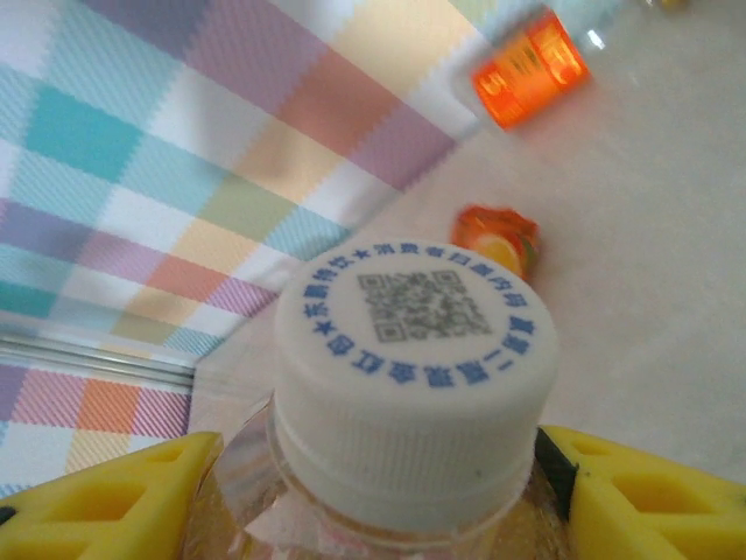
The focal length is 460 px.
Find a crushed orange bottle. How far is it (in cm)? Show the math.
Position in the image: (498, 233)
Edges: (458, 214), (536, 254)
Span in the image = sqrt((536 - 458)^2 + (254 - 214)^2) = 88 px
Actual span: about 6.4 cm
Distance from the camera = focal length * actual span / span in the image = 460 * 6.4 / 88 = 33.5 cm
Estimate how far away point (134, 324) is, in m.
0.732
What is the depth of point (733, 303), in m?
0.248
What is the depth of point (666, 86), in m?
0.315
